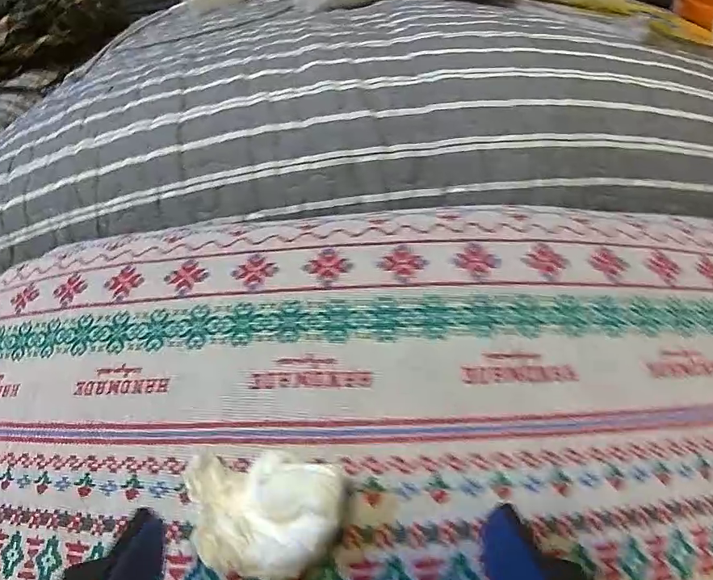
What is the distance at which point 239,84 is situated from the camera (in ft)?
0.797

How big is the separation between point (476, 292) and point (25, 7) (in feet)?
2.163

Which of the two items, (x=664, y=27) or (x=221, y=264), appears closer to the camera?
(x=221, y=264)

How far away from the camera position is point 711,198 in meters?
0.219

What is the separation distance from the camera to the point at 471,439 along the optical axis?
0.470ft

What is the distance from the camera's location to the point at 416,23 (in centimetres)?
28.0

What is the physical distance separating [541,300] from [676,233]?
93 millimetres

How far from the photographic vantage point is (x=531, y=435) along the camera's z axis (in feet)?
0.468

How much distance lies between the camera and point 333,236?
0.671 feet

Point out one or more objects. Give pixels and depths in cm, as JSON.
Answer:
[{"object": "tissue", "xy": [271, 511], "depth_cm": 11.2}]

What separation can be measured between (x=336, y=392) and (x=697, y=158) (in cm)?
22.9

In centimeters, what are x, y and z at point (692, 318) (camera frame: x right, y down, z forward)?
(13.7, 0.5, 17.0)

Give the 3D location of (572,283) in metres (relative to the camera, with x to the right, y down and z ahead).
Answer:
(0.084, -0.005, 0.182)

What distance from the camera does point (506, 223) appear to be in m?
0.205

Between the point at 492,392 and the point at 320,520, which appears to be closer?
the point at 320,520

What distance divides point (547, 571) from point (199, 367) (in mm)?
132

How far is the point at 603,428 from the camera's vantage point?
14.2 centimetres

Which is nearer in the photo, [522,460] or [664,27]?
[522,460]
